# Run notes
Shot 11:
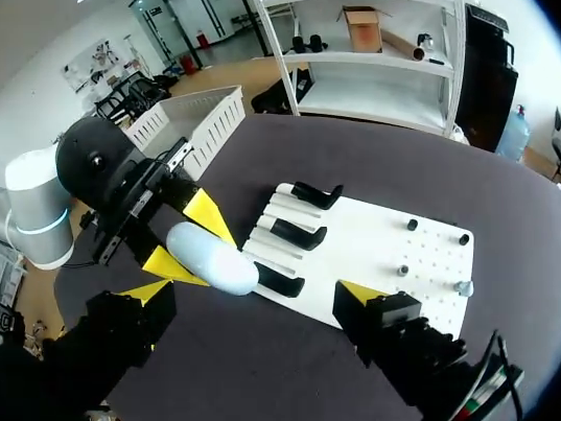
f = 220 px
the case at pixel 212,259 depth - 0.101 m
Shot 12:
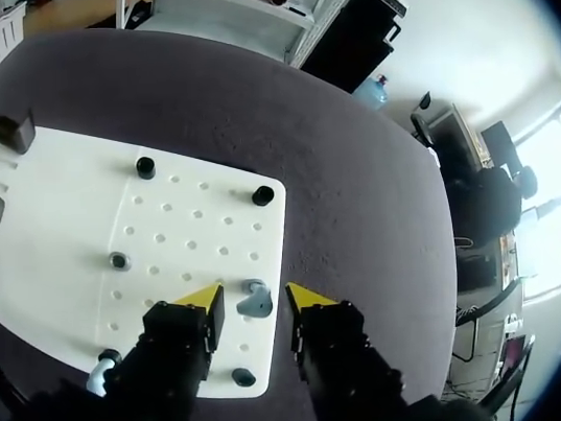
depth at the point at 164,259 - 0.114 m
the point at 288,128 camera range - 0.201 m
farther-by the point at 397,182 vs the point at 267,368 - 0.144 m
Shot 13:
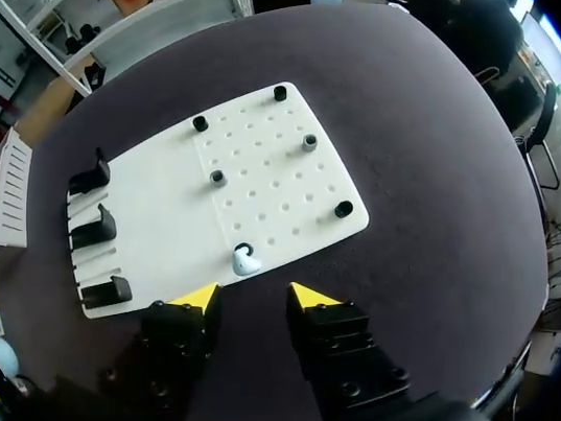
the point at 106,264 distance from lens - 0.160 m
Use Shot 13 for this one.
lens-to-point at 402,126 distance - 0.195 m
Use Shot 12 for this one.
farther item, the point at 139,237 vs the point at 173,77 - the point at 173,77
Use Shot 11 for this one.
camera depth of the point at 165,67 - 3.588 m
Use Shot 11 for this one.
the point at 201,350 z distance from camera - 0.224 m
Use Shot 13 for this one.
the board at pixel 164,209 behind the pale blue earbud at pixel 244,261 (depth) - 0.043 m
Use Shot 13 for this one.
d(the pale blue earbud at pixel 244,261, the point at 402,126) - 0.203 m
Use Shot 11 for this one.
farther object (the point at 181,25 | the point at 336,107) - the point at 181,25
